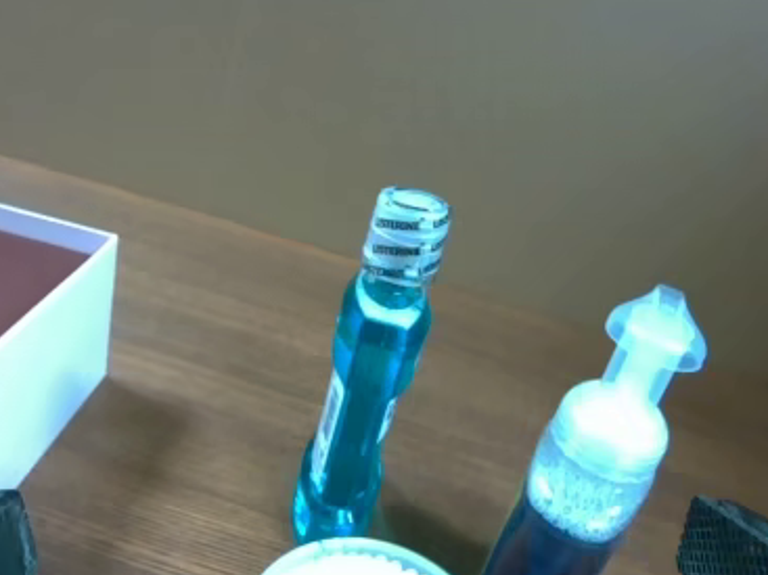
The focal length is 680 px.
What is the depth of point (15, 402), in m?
0.291
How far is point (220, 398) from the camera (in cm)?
41.1
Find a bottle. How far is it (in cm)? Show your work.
Position in the image: (605, 435)
Opposite edges: (538, 446), (643, 499)
Span in pixels = √((643 - 538)² + (499 - 446)²) = 118 px
True span ≈ 4.1 cm
Distance = focal length × true span / span in pixels = 680 × 4.1 / 118 = 23.6 cm
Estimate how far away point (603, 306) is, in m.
0.633
